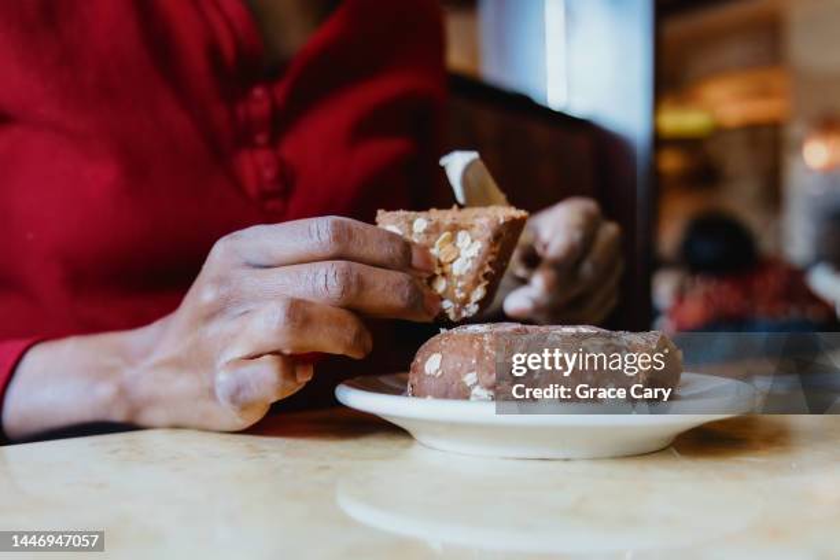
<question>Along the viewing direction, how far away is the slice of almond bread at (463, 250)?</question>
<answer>61.3 cm</answer>
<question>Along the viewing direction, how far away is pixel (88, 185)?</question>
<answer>70.4 cm</answer>
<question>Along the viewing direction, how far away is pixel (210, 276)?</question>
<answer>62.4 cm</answer>
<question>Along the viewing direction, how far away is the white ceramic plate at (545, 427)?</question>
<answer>53.5 cm</answer>
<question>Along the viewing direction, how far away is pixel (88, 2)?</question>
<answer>72.9 cm</answer>
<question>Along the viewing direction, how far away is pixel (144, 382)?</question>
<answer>65.4 cm</answer>
